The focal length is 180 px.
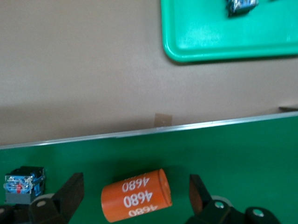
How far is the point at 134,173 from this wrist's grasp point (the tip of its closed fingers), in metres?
0.083

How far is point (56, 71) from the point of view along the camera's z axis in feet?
0.997

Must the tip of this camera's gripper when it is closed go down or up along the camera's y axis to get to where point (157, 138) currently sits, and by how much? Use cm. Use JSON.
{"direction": "up", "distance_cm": 2.6}

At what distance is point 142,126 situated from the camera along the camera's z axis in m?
0.306

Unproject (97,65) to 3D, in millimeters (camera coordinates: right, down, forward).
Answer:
(-88, -78, 299)

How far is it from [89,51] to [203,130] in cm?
22.0

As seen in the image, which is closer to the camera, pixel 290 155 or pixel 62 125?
pixel 290 155

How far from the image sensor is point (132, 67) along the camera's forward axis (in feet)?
0.971

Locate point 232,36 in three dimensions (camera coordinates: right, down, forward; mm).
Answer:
(130, -120, 281)

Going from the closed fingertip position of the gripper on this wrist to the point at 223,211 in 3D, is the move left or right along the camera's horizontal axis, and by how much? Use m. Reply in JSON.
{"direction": "right", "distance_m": 0.052}

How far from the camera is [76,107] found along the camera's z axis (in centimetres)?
30.9

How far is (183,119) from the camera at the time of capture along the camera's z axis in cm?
30.0

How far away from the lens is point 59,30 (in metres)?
0.296

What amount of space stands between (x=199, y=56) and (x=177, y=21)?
0.228ft

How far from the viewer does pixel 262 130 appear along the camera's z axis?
0.228 metres

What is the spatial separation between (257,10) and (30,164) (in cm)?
40.7

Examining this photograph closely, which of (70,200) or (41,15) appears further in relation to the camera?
(41,15)

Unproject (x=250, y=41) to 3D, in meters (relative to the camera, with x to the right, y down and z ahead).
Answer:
(0.158, -0.111, 0.281)

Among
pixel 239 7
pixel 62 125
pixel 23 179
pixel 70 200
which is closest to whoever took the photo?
pixel 70 200

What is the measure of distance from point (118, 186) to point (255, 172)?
0.176 metres

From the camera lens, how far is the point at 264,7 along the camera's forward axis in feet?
0.901

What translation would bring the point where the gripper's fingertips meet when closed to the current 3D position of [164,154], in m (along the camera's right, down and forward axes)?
(0.030, -0.004, 0.075)

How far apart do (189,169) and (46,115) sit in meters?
0.256

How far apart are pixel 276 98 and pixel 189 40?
0.168 m

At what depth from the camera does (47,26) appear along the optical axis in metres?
0.296

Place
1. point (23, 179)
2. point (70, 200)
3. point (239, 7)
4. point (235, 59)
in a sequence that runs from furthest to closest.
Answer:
1. point (235, 59)
2. point (239, 7)
3. point (23, 179)
4. point (70, 200)

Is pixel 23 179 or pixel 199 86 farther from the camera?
pixel 199 86
